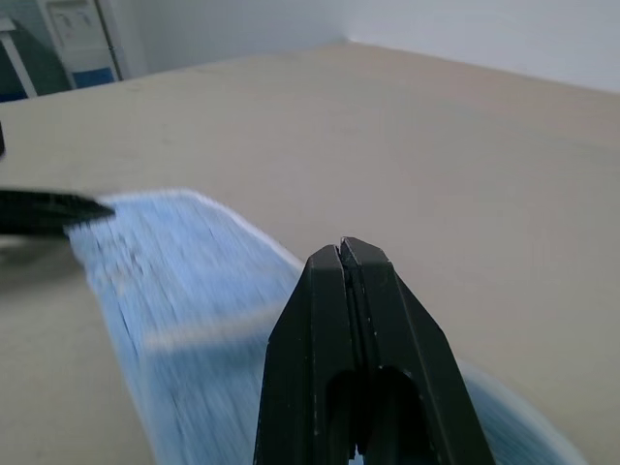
Prompt: The blue cloth at (184,291) further away than the spot at pixel (405,340)? (Y/N)
Response: Y

Prompt: The spot at pixel (105,287) further away than the spot at pixel (369,231)? (Y/N)
Response: N

Prompt: The spot at pixel (286,261) further away than the spot at pixel (248,221)? (Y/N)
Response: N

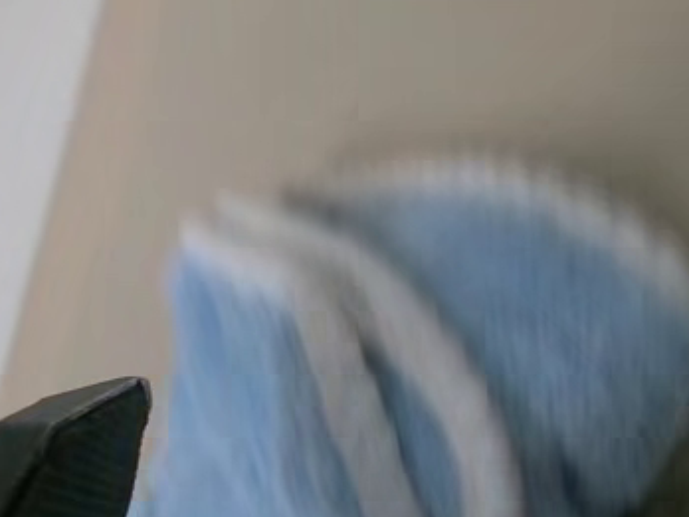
Prompt: The spot at pixel (133,424) further away than the spot at pixel (295,298)? (Y/N)
Response: N

Prompt: The spot at pixel (594,226) further away than the spot at pixel (12,444)? (Y/N)
Response: Y

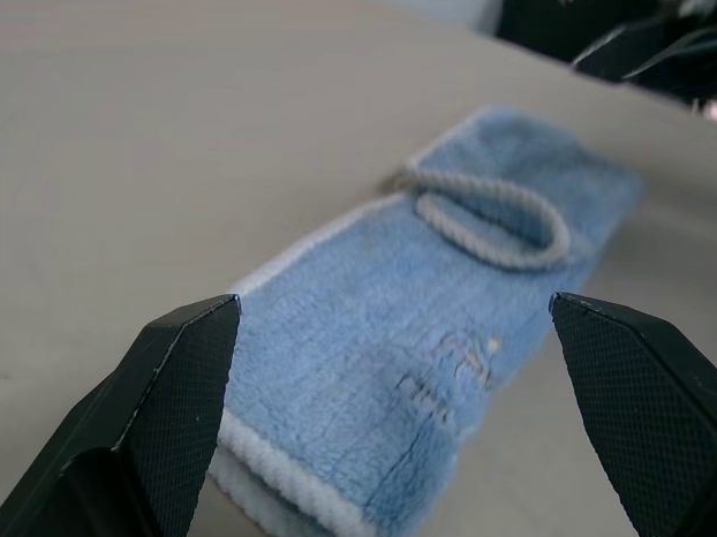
Prompt: The spot at pixel (594,261) further away than the towel at (447,339)? (Y/N)
Response: Y

Prompt: The spot at pixel (198,346) further away than the spot at pixel (468,484)? (Y/N)
Response: N

